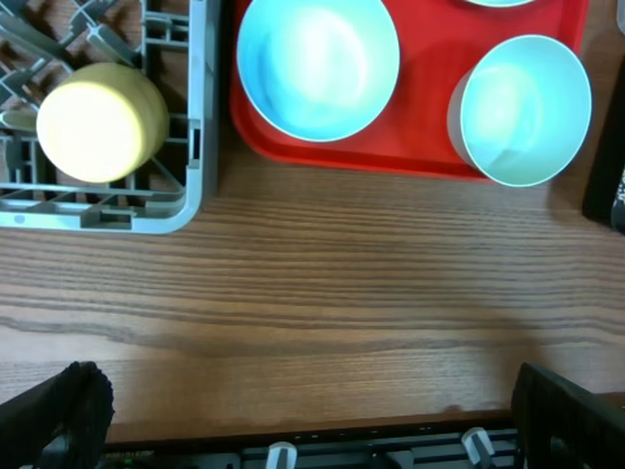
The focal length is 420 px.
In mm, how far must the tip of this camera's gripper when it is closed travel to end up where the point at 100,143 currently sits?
202

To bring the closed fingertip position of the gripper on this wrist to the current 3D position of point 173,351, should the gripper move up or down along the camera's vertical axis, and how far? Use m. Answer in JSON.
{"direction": "down", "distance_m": 0.072}

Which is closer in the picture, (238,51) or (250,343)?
(238,51)

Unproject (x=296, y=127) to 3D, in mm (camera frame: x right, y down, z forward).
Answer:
(-13, -87, 344)

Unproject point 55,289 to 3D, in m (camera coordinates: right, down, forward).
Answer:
(-0.216, 0.047, 0.353)

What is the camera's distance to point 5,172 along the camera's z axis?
1.064 ft

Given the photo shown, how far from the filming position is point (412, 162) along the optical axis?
0.379 meters

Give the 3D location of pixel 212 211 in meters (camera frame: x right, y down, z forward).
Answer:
(-0.085, -0.019, 0.362)

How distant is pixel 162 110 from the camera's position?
0.293 m

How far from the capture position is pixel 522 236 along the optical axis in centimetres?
42.0

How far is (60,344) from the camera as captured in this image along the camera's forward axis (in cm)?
36.2

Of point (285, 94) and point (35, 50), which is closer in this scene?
point (35, 50)

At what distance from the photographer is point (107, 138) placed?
9.28 inches

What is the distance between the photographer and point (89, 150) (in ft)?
0.774

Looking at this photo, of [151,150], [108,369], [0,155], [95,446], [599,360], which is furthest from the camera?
[599,360]

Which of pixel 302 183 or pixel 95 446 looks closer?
pixel 95 446

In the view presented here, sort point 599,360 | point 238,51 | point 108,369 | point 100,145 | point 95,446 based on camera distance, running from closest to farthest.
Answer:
point 95,446
point 100,145
point 238,51
point 108,369
point 599,360

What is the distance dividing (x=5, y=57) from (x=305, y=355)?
345mm

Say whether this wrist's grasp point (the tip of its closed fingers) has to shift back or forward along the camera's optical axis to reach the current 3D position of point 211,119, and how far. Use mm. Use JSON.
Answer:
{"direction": "forward", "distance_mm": 197}

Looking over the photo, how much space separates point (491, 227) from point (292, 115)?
221 mm

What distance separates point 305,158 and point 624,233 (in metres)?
0.311

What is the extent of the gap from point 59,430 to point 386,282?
346 mm

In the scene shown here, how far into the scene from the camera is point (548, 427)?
8.1cm

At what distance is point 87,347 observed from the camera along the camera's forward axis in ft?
1.205

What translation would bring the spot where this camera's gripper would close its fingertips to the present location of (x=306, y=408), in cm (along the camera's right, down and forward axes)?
(-0.5, 13.8, 32.2)

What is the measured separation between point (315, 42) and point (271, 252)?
0.180 meters

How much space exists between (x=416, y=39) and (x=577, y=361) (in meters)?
0.383
